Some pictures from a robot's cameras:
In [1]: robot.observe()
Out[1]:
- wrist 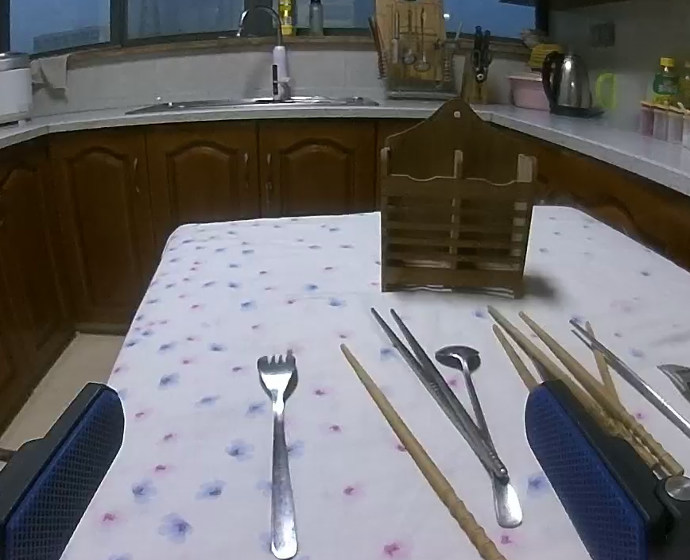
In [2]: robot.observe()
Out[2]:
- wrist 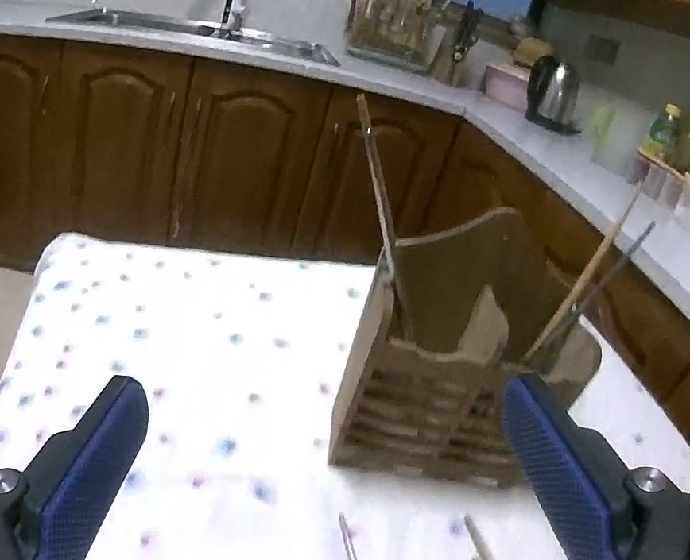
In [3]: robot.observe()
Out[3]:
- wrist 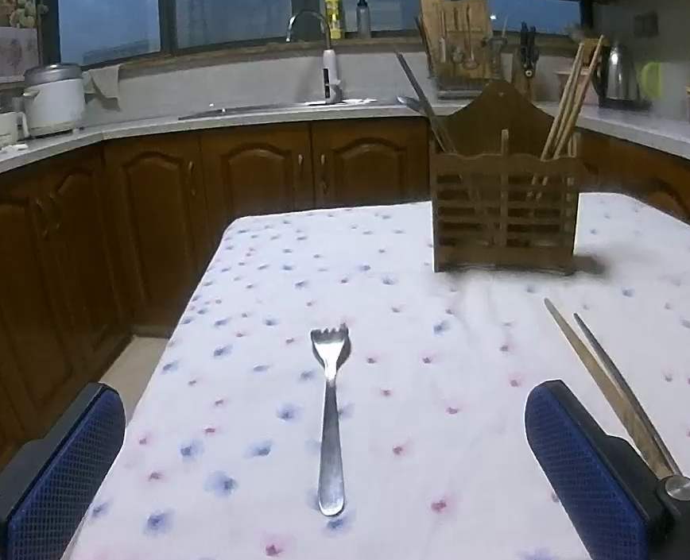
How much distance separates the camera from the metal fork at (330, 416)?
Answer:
The camera sees the metal fork at (330, 416) at a depth of 29.4 centimetres.
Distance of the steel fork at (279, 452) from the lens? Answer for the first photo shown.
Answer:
The steel fork at (279, 452) sits 26.0 centimetres from the camera.
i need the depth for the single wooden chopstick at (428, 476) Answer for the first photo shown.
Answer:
The distance from the camera to the single wooden chopstick at (428, 476) is 23.8 centimetres.
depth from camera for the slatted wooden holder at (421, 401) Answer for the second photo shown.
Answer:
The slatted wooden holder at (421, 401) is at a depth of 28.5 centimetres.
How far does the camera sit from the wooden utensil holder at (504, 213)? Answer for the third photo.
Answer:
The distance between the camera and the wooden utensil holder at (504, 213) comes out to 45.0 centimetres.
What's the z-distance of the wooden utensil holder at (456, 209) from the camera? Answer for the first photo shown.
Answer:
The depth of the wooden utensil holder at (456, 209) is 39.8 centimetres.
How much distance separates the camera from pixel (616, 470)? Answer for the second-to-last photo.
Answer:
Seen from the camera, pixel (616, 470) lies at a depth of 7.4 centimetres.
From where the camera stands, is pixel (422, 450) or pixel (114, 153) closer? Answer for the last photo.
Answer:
Looking at pixel (422, 450) and pixel (114, 153), what sits nearer the lens is pixel (422, 450).
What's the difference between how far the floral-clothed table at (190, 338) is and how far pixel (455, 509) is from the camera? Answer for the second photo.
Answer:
Compared with pixel (455, 509), the floral-clothed table at (190, 338) is farther from the lens by 7.7 centimetres.
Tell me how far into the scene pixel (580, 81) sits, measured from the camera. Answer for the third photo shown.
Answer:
The photo places pixel (580, 81) at a depth of 43.6 centimetres.
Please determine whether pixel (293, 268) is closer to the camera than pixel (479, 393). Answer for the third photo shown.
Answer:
Nope.
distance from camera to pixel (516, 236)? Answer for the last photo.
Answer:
The photo places pixel (516, 236) at a depth of 45.6 centimetres.
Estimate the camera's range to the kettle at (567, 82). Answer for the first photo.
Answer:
The camera is separated from the kettle at (567, 82) by 146.5 centimetres.
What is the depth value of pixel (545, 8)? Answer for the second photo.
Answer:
Measured from the camera, pixel (545, 8) is 178.2 centimetres away.
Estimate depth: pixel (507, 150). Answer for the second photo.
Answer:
Relative to the camera, pixel (507, 150) sits at a depth of 107.0 centimetres.
